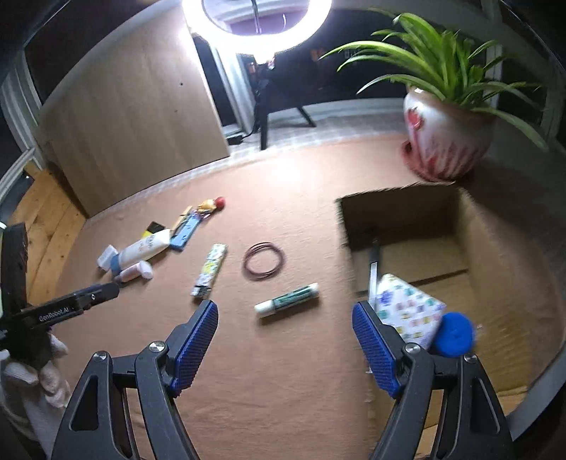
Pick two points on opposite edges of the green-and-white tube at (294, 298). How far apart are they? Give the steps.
Actual size: about 7.2 cm
Edge pixels: (255, 313), (318, 289)
Apparent size = sqrt((318 - 255)^2 + (313 - 289)^2) = 67 px
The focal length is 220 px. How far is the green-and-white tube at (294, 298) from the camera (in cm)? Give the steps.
Depth = focal length * actual size / apparent size = 220 * 7.2 / 67 = 23.6 cm
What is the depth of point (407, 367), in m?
0.063
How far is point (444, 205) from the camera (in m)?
0.224
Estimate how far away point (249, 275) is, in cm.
27.1
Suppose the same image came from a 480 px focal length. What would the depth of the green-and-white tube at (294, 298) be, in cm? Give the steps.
Depth = focal length * actual size / apparent size = 480 * 7.2 / 67 = 51.6 cm
